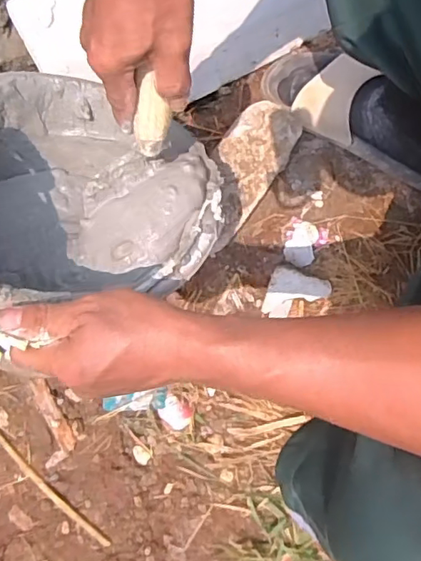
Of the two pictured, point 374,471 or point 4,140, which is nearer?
point 374,471

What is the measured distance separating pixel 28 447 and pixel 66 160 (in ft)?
1.047

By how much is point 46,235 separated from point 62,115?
127 millimetres

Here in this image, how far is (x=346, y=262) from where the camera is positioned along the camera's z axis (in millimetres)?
638

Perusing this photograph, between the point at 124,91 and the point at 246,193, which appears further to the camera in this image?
the point at 246,193

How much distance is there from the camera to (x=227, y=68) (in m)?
0.677

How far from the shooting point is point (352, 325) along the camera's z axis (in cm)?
29.9

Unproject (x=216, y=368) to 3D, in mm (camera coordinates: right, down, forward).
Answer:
(3, 49, 312)

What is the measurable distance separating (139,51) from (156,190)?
0.140 m

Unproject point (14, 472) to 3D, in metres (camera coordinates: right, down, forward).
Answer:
(-0.217, 0.208, 0.597)

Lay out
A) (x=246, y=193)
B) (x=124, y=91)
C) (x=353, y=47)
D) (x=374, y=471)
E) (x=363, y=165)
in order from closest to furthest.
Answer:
(x=374, y=471) → (x=124, y=91) → (x=353, y=47) → (x=246, y=193) → (x=363, y=165)

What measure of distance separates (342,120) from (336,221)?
11.8cm

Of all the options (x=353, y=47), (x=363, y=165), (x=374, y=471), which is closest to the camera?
(x=374, y=471)

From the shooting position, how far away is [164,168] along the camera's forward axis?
0.447m

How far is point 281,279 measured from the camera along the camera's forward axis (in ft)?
2.043

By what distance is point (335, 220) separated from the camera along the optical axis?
2.113 feet

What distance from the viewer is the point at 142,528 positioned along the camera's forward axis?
1.969ft

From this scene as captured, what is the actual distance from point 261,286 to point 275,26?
13.63 inches

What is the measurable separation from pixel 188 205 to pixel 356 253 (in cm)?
27.9

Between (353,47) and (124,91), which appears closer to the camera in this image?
(124,91)

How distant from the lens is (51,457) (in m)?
0.599

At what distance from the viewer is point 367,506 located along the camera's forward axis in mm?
295

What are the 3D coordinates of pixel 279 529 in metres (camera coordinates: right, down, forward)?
(0.070, 0.258, 0.597)
